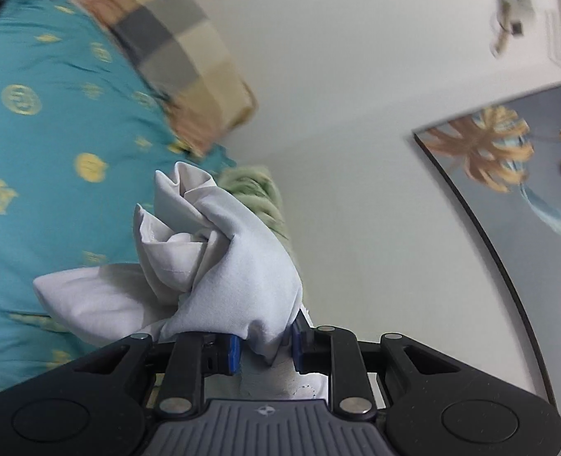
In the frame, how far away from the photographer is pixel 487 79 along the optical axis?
127.4 cm

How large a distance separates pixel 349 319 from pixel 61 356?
2.591 ft

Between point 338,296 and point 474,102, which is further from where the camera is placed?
point 474,102

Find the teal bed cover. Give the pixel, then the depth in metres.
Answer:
(16, 168), 0.359 metres

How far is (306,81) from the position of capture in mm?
1364

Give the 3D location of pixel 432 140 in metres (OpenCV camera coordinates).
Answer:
(0.660, -0.384, 1.186)

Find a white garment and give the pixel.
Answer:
(218, 269)

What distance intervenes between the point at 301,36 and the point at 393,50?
1.494ft

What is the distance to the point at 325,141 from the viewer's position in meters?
1.496

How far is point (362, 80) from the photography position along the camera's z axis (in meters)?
1.370

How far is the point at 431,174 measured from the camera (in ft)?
3.600

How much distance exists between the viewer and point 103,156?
58.2cm

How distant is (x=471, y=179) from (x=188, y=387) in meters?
1.210

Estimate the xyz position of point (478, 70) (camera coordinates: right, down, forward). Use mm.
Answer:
(1115, -889, 1291)

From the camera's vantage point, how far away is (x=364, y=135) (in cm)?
140.2

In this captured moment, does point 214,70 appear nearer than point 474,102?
Yes

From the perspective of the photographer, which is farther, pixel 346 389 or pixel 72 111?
pixel 72 111

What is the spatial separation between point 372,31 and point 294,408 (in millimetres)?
1541

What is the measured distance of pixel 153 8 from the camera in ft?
2.600

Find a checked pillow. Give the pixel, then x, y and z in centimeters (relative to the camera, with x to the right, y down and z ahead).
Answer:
(173, 62), at (-36.0, -57.3, 90.5)
